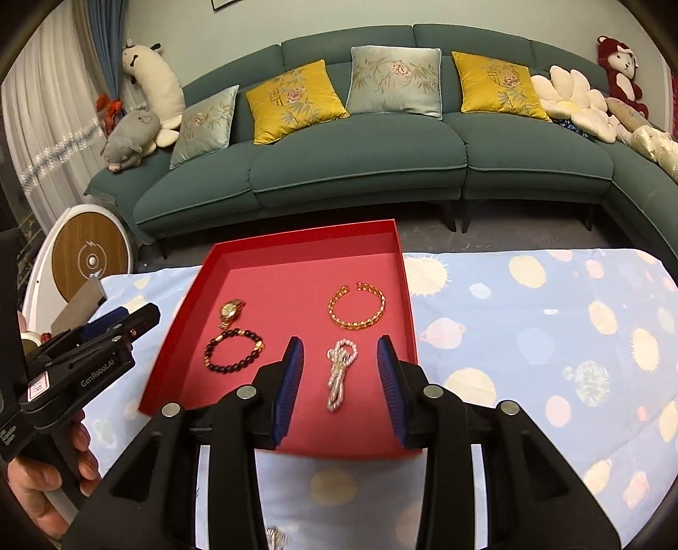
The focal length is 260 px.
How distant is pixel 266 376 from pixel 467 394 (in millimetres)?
174

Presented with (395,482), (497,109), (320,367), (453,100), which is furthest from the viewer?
(453,100)

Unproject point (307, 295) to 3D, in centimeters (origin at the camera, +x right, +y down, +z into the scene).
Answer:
(-3.7, 2.4, 29.6)

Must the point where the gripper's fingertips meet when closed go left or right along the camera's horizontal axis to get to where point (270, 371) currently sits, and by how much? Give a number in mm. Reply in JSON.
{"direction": "left", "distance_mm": 27}

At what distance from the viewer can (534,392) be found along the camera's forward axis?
160 millimetres

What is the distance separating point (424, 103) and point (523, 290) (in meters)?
0.96

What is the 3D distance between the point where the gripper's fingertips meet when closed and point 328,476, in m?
0.12

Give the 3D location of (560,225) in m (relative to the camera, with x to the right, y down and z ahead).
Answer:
(0.974, -0.218, 0.829)

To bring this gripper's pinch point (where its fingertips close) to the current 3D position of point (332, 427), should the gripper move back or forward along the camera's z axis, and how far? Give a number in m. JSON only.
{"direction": "forward", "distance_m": 0.056}

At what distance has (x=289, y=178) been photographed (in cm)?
77.4

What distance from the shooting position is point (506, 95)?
726mm

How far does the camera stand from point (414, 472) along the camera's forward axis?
146 mm

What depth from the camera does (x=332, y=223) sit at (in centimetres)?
111.2

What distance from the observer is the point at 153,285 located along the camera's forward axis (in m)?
0.37

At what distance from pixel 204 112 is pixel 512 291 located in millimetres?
1445

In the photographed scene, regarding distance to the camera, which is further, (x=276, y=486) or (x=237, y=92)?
(x=237, y=92)

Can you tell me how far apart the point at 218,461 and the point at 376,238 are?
0.29m

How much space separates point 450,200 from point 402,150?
0.944 ft

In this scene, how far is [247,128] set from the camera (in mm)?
1103

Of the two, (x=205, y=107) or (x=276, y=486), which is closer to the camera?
(x=276, y=486)

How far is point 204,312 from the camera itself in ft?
0.95

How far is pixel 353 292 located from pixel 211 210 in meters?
0.81

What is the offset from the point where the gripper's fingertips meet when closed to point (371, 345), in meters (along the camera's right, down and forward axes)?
(0.029, 0.029, 0.106)

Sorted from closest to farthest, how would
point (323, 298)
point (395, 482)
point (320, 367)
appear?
point (395, 482), point (320, 367), point (323, 298)

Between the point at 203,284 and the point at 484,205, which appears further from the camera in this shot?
the point at 484,205

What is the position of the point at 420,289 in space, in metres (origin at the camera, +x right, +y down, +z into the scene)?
(0.086, 0.016, 0.271)

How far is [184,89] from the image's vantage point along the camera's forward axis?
45.24 inches
